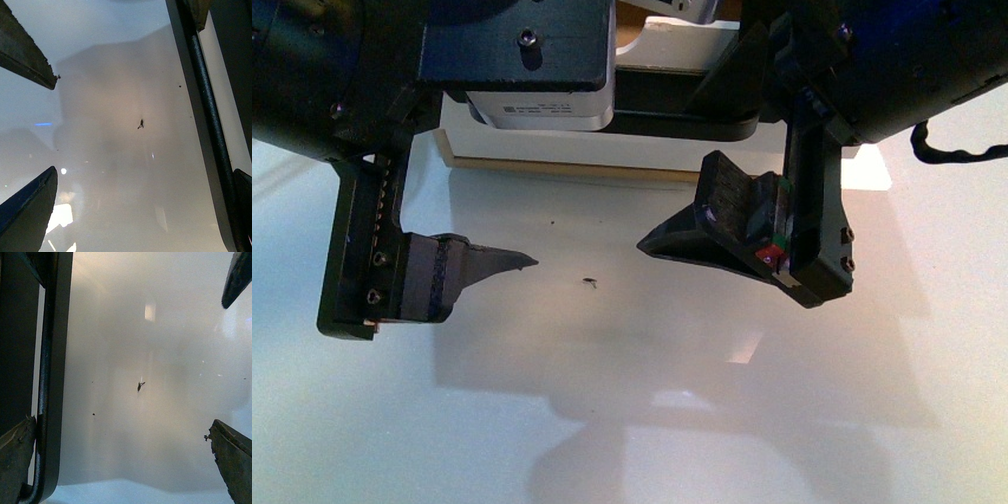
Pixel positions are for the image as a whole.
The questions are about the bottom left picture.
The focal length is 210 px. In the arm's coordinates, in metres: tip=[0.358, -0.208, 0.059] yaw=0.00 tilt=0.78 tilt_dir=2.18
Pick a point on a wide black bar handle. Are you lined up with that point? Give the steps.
Wide black bar handle: pixel (49, 357)
Spot straight below the gripper: (175, 412)
Gap right in the picture ≈ -0.024 m
Gap up in the picture ≈ 0.030 m
Picture right, in the arm's axes = (cos(yaw), sin(yaw)) = (cos(0.00), sin(0.00)) = (1.000, 0.000)
Picture up, in the arm's axes = (-sin(yaw), cos(yaw)) = (0.000, 1.000)
Move = gap right × picture right + gap up × picture up = -0.024 × (1.000, 0.000) + 0.030 × (0.000, 1.000) = (-0.024, 0.030) m
New position = tip + move = (0.358, -0.208) + (-0.024, 0.030) = (0.334, -0.178) m
Distance to move = √((-0.024)² + 0.030²) = 0.038 m
Lined up (within 0.02 m)? 0.038 ≥ 0.02, so no
